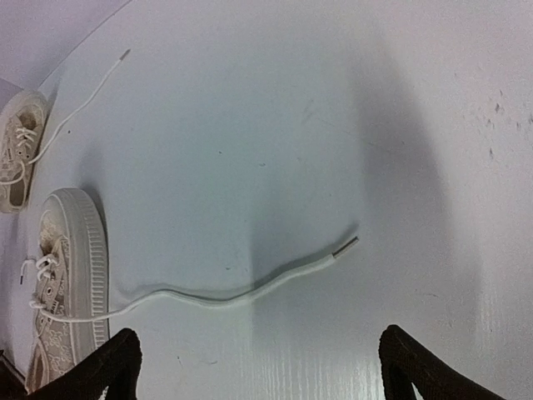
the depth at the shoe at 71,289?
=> about 0.224 m
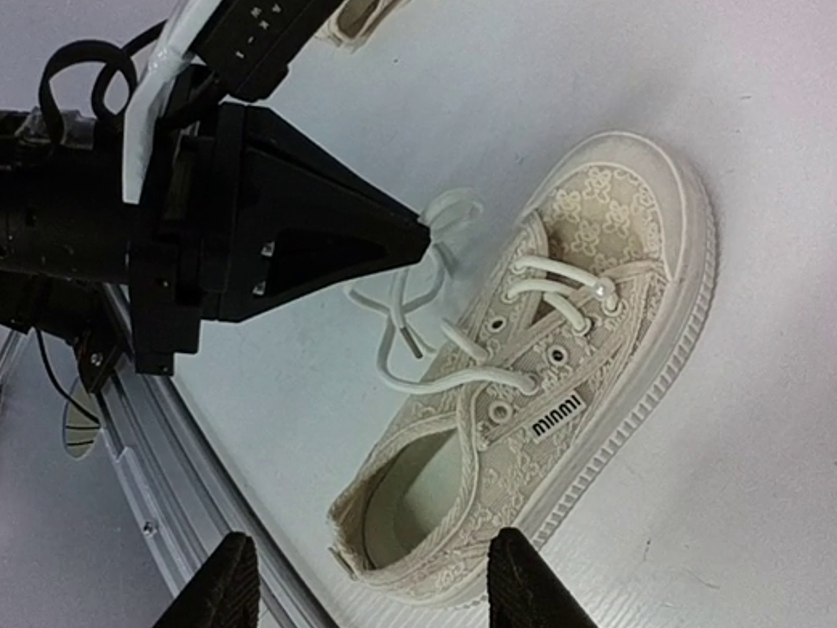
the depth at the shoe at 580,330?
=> about 0.207 m
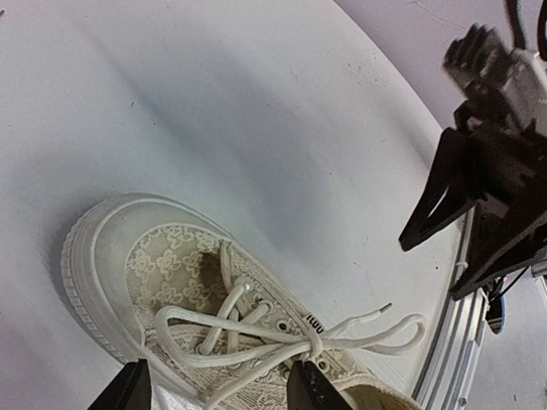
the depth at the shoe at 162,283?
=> about 0.174 m
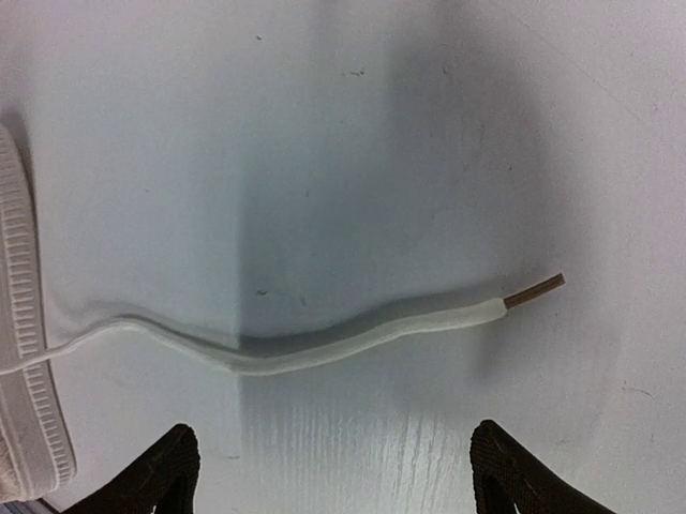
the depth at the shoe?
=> about 0.153 m
